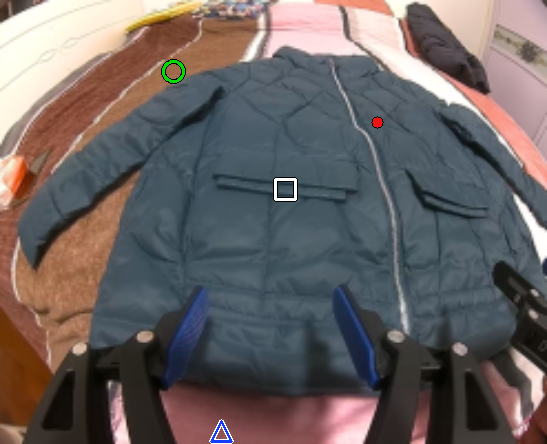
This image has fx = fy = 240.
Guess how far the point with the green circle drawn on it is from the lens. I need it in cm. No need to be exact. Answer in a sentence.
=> I'd say 51 cm.
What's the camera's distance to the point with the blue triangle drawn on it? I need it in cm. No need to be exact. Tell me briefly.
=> About 12 cm from the camera.
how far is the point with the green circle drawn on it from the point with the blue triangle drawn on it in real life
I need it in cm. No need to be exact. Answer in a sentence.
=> I'd say 73 cm.
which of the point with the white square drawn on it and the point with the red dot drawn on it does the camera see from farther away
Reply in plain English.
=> Looks like the point with the red dot drawn on it.
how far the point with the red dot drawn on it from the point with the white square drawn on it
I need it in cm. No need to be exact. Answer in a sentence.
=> My estimate is 19 cm.
